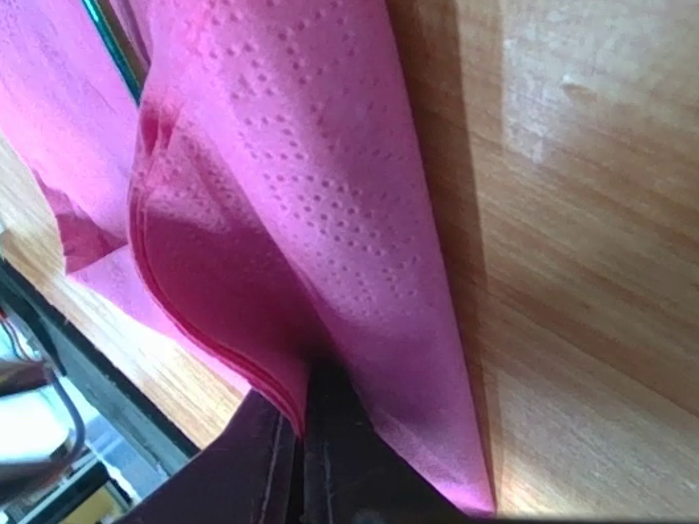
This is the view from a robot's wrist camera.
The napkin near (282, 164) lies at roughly 10.0cm from the camera.
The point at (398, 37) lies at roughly 8.7cm from the camera.
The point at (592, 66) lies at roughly 7.1cm from the camera.
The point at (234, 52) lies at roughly 9.1cm from the camera.
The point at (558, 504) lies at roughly 13.0cm from the camera.
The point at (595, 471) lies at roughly 11.5cm from the camera.
